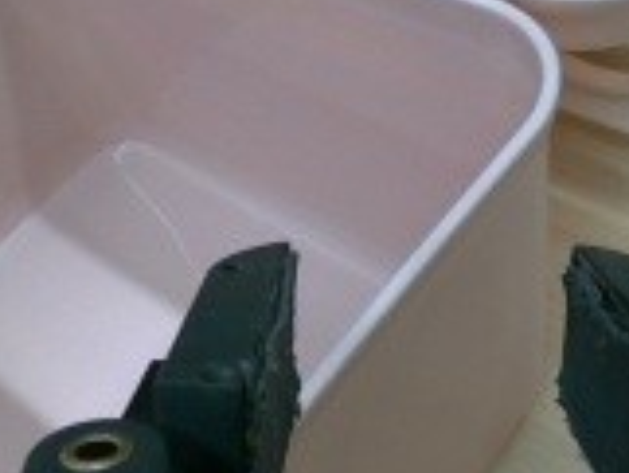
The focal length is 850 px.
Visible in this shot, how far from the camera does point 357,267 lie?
29.1cm

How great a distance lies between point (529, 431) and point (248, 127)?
13.2cm

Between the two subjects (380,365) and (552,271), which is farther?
(552,271)

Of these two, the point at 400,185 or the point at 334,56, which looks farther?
the point at 400,185

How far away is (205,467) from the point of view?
7.3 centimetres

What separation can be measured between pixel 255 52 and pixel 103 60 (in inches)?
3.69

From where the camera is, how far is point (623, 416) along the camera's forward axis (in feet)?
0.265

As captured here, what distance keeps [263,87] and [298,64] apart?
2.7 centimetres

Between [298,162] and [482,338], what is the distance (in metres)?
0.119

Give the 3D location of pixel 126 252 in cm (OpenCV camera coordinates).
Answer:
(-6.9, 0.6, 31.9)

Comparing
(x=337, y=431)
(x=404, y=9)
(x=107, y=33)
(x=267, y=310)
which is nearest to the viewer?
(x=267, y=310)

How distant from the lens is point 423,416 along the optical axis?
170 mm

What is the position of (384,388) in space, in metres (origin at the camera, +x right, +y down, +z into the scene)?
(0.012, 0.025, 0.140)

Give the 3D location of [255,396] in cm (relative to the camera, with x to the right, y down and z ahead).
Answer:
(-0.5, 1.4, 7.4)

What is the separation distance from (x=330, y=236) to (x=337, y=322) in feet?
0.111

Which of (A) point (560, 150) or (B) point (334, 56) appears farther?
(A) point (560, 150)

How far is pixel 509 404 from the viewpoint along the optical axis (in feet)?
0.734

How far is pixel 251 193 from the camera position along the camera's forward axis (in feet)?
1.042

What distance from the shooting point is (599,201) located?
0.287 metres

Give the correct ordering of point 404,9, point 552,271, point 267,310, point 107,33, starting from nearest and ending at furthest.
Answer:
1. point 267,310
2. point 404,9
3. point 552,271
4. point 107,33

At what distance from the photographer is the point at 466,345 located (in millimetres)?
170

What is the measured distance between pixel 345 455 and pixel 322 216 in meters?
0.163

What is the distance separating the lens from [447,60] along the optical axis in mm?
187
